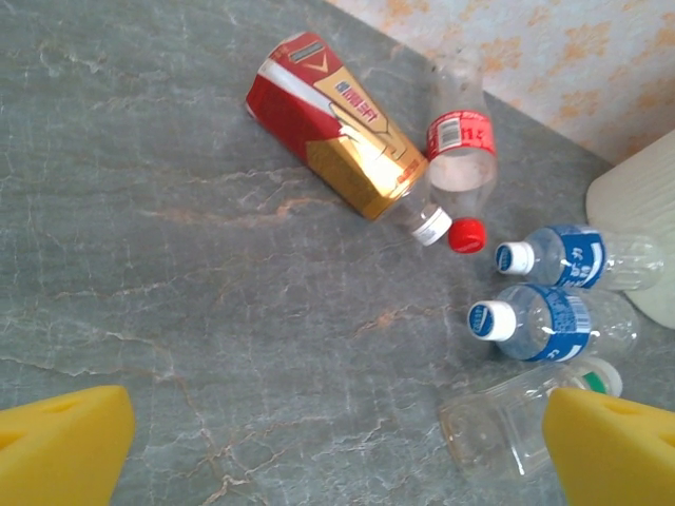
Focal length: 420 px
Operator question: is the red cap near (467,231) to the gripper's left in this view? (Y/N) N
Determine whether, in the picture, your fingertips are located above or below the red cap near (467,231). In the picture, the fingertips are below the red cap near (467,231).
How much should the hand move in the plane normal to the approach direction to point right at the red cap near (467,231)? To line the gripper up with the red cap near (467,231) in its own frame, it should move 104 millimetres to the right and 57 millimetres down.
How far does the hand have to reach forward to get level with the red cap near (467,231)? The red cap near (467,231) lies ahead of the gripper tips, along the gripper axis, by 242 millimetres.
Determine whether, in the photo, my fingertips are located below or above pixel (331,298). In the photo, the fingertips are below pixel (331,298).
